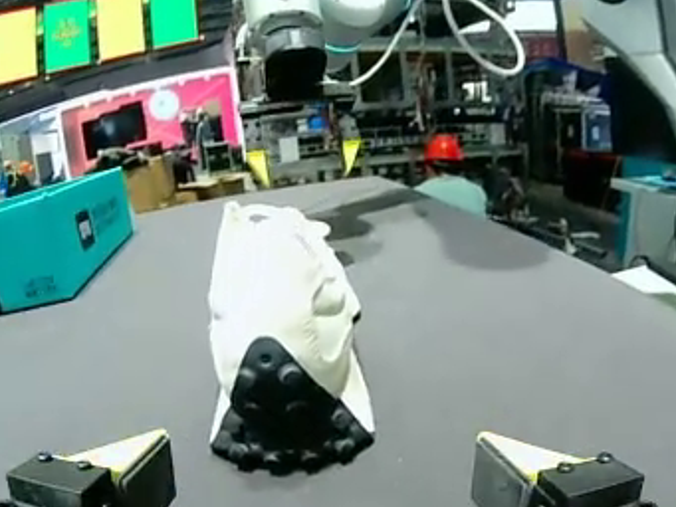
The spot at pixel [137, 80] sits 541 cm from the camera.
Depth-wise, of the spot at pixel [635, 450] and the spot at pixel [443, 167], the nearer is the spot at pixel [635, 450].
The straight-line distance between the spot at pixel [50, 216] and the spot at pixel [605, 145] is 500 cm.
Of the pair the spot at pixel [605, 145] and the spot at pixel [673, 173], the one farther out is the spot at pixel [605, 145].
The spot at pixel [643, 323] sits 29 cm from the camera.
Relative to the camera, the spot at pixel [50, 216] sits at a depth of 44 cm.
